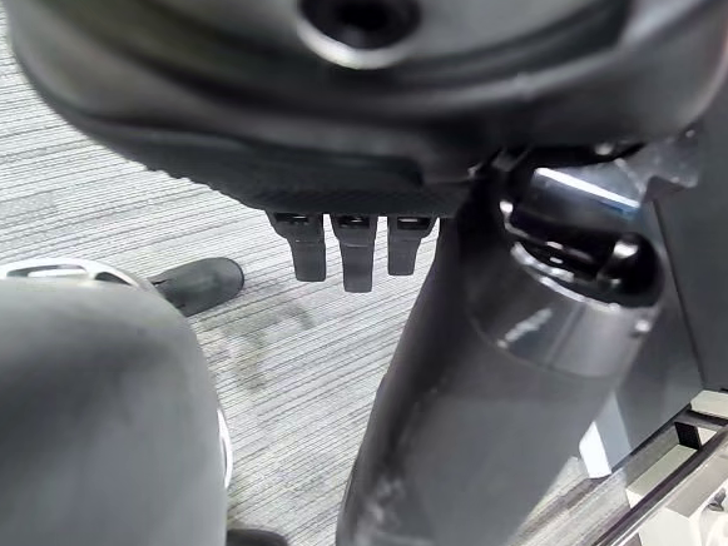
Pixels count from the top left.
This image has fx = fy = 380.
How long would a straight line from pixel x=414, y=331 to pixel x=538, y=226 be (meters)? Close to 0.041 meters.
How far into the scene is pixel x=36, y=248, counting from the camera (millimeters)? Around 532 millimeters.
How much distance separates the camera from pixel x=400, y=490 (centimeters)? It's roughly 9.8 centimeters from the lens.
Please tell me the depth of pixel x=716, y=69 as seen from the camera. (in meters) Roughly 0.051 meters.
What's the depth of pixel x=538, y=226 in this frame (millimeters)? About 74 millimeters from the camera.
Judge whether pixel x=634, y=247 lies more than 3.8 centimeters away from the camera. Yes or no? yes
